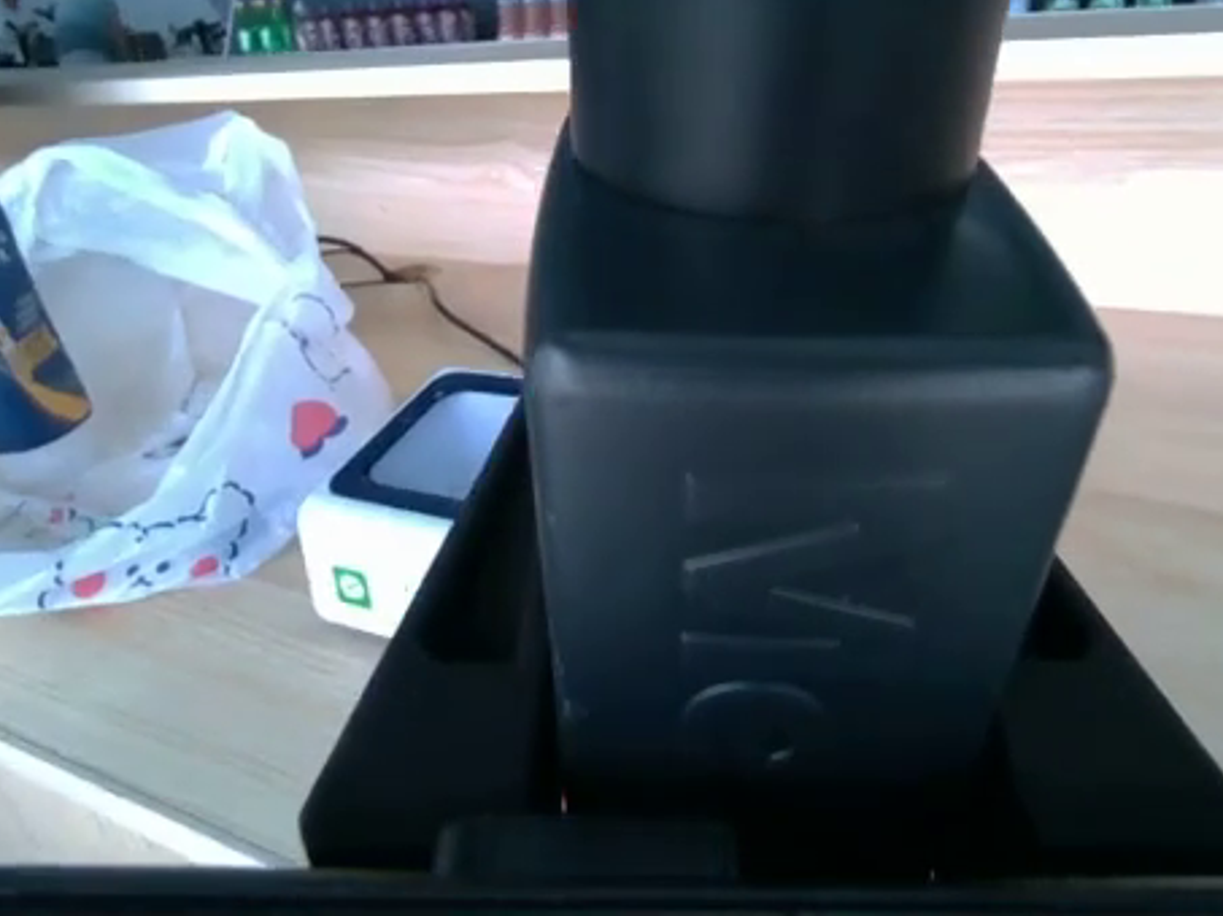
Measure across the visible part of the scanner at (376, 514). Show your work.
Actual size ≈ 11.8 cm
Opposite edges: (322, 618), (452, 372)
Size in the image = √((452 − 322)² + (618 − 372)²) = 278 px
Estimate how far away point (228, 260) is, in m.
0.510
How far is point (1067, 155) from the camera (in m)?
0.508
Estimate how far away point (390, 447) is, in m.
0.367
